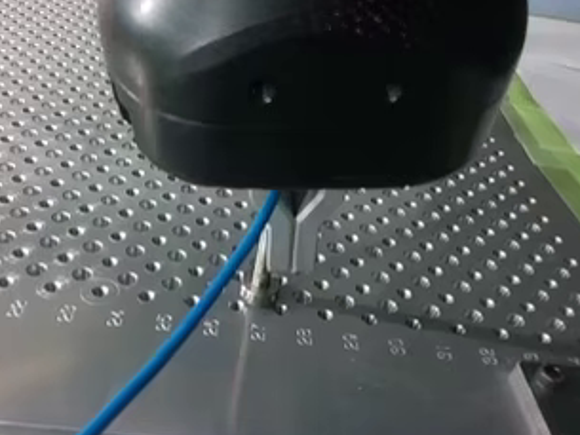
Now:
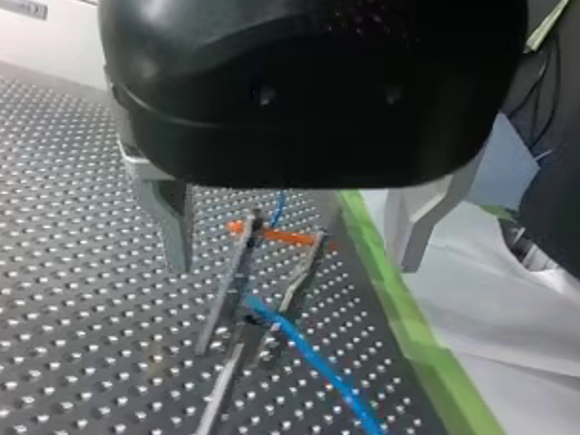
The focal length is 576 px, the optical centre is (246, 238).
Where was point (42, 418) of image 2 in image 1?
[132, 211]
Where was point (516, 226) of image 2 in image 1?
out of view
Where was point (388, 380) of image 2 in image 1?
[513, 183]
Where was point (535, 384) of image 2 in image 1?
out of view
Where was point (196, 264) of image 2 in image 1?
hidden
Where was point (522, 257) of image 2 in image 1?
out of view
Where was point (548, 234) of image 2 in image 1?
out of view
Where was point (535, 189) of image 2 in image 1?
out of view
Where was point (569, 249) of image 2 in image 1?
out of view
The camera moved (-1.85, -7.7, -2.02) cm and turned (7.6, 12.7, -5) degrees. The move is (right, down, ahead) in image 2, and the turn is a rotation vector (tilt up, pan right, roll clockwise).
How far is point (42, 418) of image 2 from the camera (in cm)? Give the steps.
Match in image 1: (132, 211)
Lens distortion: small
Without the rotation = (132, 211) rotated by (-7.6, -12.7, 5) degrees = (-10, 272)
Parallax in y = 272 - 418 = -146 px
Pixels from centre = 272 - 238 = 34 px
Depth = (focal length × move down - pixels from centre × move ahead) / parallax = (576 × (-7.7) - 34 × (-2.02)) / (-146) = (-4435.2 - (-68.68)) / (-146) = -4366.52 / (-146) = 29.9 cm
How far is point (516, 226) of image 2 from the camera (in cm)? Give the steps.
Match in image 1: out of view, so can't triangulate
Estimated depth ≈ 91.2 cm
